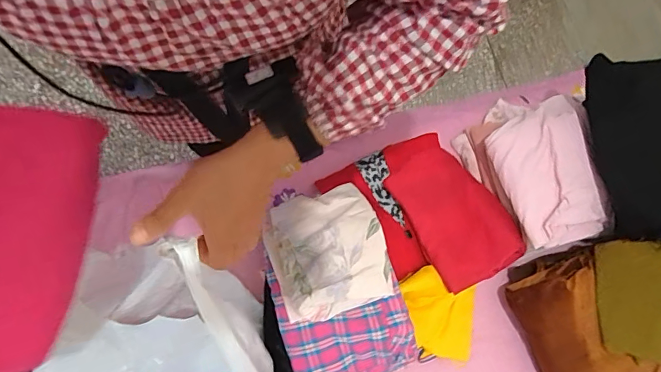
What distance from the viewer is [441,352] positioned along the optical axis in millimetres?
715

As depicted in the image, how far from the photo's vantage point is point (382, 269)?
0.635m

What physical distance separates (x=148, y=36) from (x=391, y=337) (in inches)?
19.71

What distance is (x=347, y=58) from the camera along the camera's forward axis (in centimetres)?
35.6

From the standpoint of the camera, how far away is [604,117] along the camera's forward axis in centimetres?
66.6

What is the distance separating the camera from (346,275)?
61.7 centimetres

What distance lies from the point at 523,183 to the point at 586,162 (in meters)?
0.098

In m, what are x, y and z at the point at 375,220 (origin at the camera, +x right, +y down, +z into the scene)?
(0.067, 0.051, 0.653)

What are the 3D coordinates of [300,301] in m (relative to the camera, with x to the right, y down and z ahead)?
(-0.041, 0.156, 0.588)

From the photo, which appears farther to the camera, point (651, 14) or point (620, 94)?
point (651, 14)

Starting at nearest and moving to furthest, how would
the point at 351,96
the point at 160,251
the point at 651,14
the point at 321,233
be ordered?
the point at 351,96 → the point at 160,251 → the point at 321,233 → the point at 651,14

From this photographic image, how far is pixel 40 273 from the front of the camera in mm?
349

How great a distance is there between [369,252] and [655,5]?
43.63 inches

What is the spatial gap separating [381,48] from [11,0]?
0.252 metres

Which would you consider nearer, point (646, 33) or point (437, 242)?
point (437, 242)

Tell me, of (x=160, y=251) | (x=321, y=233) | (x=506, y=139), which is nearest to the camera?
(x=160, y=251)

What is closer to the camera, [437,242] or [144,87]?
[144,87]

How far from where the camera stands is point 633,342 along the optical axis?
24.41 inches

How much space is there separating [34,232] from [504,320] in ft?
2.286

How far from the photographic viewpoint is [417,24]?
13.29 inches

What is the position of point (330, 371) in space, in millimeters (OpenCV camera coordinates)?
(0, 267, 628)

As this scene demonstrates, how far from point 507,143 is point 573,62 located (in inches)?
37.35

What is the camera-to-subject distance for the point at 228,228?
1.267ft
